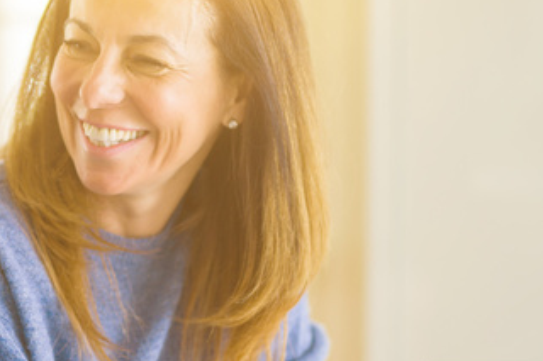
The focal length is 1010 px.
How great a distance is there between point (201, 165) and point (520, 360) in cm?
149

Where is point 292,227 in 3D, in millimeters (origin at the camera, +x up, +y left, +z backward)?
(-67, -29, -1441)

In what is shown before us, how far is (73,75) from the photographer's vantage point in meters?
1.30

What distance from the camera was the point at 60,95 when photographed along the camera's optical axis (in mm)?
1311

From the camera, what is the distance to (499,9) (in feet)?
8.45

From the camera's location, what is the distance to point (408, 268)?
2681mm

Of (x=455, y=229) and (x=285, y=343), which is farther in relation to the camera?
(x=455, y=229)

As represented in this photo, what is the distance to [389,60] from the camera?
8.55 ft

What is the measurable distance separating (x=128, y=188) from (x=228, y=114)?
0.62 ft

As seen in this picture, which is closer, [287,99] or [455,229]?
[287,99]

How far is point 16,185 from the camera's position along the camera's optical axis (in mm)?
1307

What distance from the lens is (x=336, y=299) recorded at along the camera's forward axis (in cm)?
276

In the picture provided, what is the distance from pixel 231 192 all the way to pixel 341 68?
1.25 metres

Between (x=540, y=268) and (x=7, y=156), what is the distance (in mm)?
1686

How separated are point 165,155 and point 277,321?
28cm

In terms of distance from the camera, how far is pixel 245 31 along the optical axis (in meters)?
1.35

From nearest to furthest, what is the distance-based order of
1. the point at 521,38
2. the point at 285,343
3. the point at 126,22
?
the point at 126,22 → the point at 285,343 → the point at 521,38

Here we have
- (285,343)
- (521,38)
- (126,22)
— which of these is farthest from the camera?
(521,38)

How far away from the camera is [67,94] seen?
1.30 m

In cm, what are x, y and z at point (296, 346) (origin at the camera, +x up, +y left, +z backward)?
(-25, -4, -152)

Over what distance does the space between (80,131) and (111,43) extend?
0.41 feet

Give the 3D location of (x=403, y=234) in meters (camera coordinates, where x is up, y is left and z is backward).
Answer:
(-0.14, -0.34, -2.67)

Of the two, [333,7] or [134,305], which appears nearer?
[134,305]
